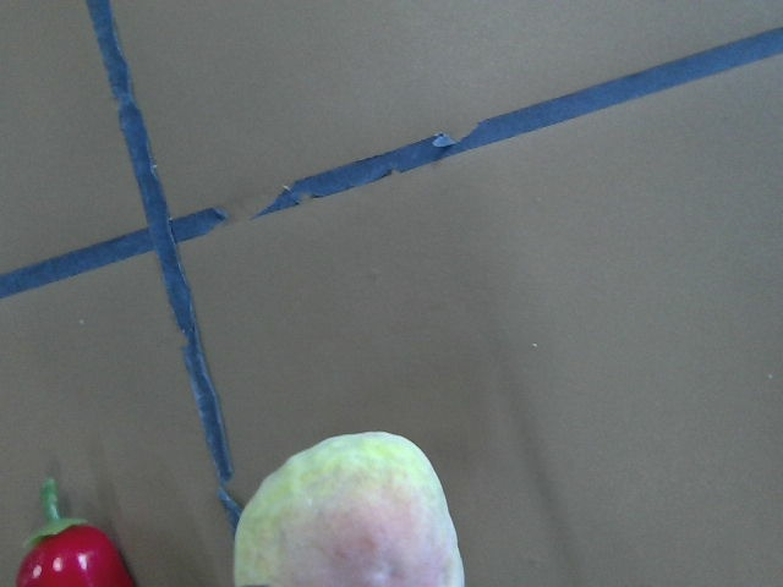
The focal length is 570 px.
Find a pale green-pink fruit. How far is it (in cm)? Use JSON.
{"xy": [351, 514], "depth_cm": 16.2}
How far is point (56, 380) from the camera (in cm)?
23.9
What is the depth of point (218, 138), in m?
0.239
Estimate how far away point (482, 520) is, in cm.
22.3
